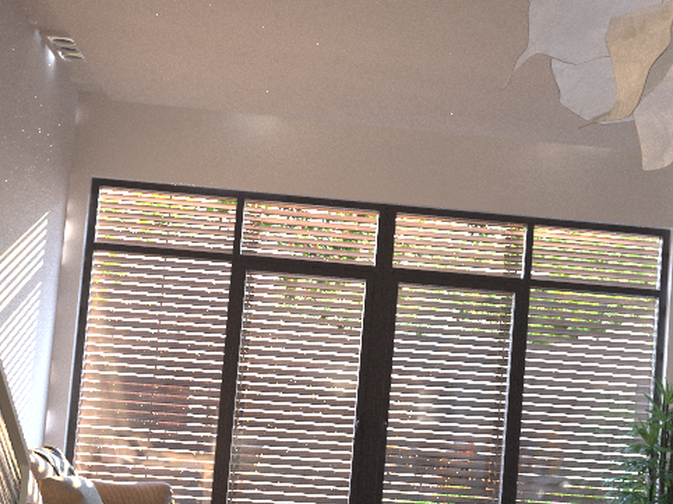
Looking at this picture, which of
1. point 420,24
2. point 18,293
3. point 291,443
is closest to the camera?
point 420,24

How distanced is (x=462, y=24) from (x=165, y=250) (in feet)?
12.2

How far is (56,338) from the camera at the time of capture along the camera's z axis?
943 cm

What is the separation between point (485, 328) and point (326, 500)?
183cm

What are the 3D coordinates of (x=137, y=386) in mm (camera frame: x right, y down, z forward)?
(-1513, 1029, 9577)

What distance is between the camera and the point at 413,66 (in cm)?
765

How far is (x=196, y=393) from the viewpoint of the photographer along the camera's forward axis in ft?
31.4

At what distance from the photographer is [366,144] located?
9.68 m

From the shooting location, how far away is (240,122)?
31.7 feet

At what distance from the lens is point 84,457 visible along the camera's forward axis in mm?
9499

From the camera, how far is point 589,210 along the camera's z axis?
967 cm

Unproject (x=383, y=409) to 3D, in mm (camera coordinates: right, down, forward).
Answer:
(363, 1222, 9532)

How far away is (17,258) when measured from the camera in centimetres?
808

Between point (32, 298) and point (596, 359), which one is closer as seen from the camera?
point (32, 298)

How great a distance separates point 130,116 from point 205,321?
1664 mm

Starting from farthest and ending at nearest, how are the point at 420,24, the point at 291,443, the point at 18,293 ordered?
1. the point at 291,443
2. the point at 18,293
3. the point at 420,24

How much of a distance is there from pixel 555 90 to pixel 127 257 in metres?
3.66

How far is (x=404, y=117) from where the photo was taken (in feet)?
29.6

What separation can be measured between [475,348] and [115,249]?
2.88 meters

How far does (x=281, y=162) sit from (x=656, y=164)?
8.15 m

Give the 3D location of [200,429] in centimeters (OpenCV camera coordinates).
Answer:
(-104, 136, 955)

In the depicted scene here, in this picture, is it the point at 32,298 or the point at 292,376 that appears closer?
the point at 32,298

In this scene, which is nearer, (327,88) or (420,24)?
(420,24)
